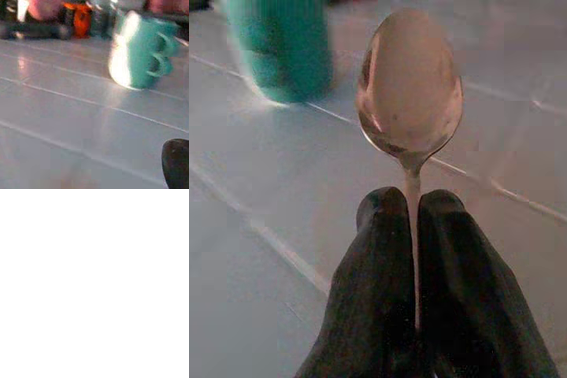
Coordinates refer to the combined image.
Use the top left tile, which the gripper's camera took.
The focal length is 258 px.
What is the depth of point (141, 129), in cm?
26.2
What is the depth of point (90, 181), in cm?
18.5
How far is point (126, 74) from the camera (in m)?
0.350
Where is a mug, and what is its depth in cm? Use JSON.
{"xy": [141, 48], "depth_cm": 32.2}
